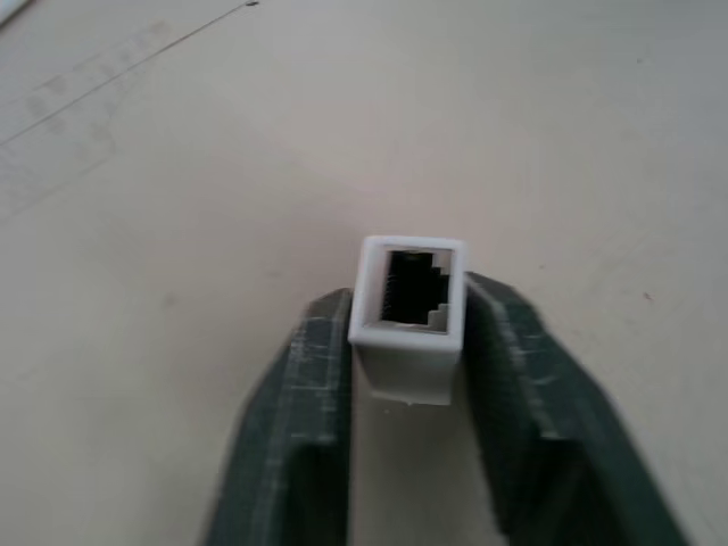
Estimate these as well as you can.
Operator: Between the spot at (124, 93) and the spot at (211, 35), what's the distance, in centimeters? Roughly is fine. Return JSON.
Robot: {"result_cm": 4}
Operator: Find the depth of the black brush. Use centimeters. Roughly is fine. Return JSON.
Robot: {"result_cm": null}
Operator: Need depth of the spot at (421, 387) from the camera. Use centimeters. Roughly is fine. Return JSON.
Robot: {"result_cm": 9}
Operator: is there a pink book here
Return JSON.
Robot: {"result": false}
